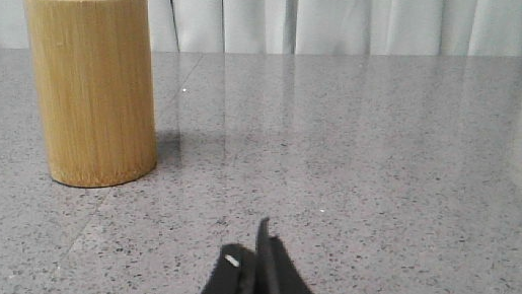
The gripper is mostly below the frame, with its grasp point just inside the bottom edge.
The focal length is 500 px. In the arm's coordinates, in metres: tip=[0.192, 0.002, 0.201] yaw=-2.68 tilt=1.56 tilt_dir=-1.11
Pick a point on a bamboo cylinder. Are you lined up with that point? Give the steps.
Bamboo cylinder: pixel (92, 84)
Going straight down, the gripper lands: below the picture
Error right in the picture ≈ -0.104 m
Error up in the picture ≈ 0.226 m
Picture right, in the arm's axes = (cos(yaw), sin(yaw)) = (cos(-2.68), sin(-2.68)) = (-0.895, -0.445)
Picture up, in the arm's axes = (-sin(yaw), cos(yaw)) = (0.445, -0.895)
Move = error right × picture right + error up × picture up = -0.104 × (-0.895, -0.445) + 0.226 × (0.445, -0.895) = (0.194, -0.156) m
Target = tip + move = (0.192, 0.002) + (0.194, -0.156) = (0.386, -0.154) m
Distance to move = √(0.194² + (-0.156)²) = 0.249 m
Lined up (within 0.02 m)? 0.249 ≥ 0.02, so no
